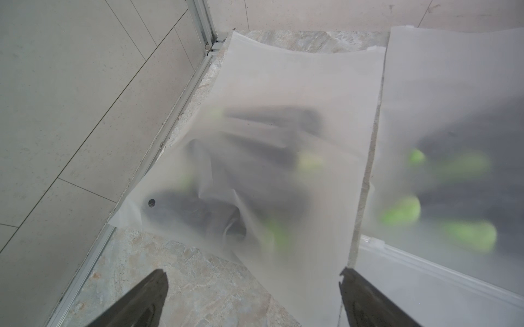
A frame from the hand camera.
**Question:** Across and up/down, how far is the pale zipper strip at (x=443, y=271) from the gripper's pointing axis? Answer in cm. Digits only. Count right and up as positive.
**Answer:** [15.7, -4.9]

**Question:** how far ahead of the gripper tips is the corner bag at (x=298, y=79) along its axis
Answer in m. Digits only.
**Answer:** 0.235

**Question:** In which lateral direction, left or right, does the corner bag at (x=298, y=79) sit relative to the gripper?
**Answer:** right

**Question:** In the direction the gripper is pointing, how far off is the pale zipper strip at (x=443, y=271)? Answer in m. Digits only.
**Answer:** 0.038

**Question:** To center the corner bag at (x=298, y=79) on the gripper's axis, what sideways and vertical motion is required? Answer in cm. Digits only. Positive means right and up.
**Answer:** [6.4, 8.0]

